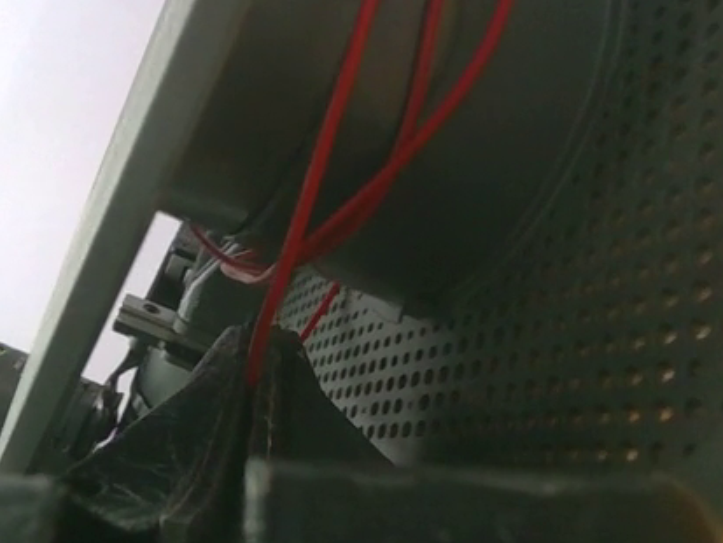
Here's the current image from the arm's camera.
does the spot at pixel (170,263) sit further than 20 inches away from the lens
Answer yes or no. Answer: No
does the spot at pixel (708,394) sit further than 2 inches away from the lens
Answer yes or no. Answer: Yes
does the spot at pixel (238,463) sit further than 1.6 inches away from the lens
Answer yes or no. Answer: Yes
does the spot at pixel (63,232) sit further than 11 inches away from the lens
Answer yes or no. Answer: Yes
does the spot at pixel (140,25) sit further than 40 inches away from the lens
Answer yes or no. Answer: No
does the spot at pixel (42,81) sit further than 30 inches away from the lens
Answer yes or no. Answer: No
